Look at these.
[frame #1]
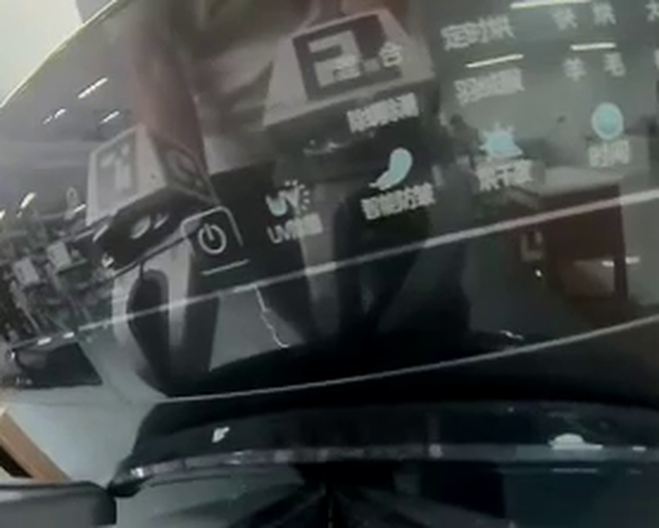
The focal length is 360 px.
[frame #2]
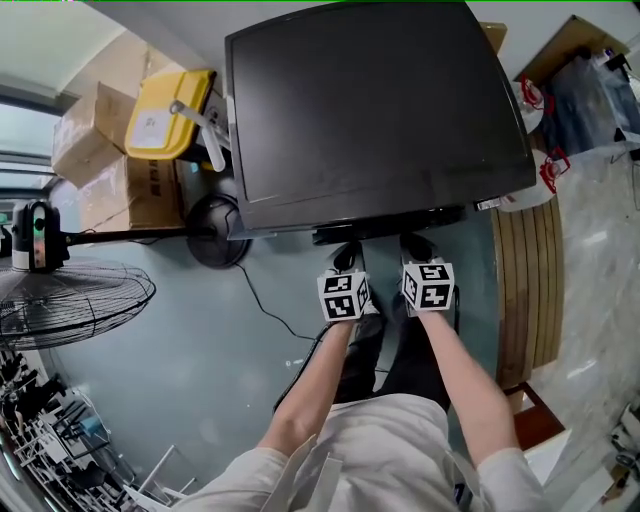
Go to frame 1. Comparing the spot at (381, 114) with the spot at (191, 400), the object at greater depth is the spot at (191, 400).
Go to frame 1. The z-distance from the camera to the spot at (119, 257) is 12.6 cm.
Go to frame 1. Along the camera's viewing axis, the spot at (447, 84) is 8.4 cm out.
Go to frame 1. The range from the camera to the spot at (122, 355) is 14.9 cm.
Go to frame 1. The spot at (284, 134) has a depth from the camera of 9.7 cm.
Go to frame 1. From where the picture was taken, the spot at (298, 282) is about 11.5 cm away.
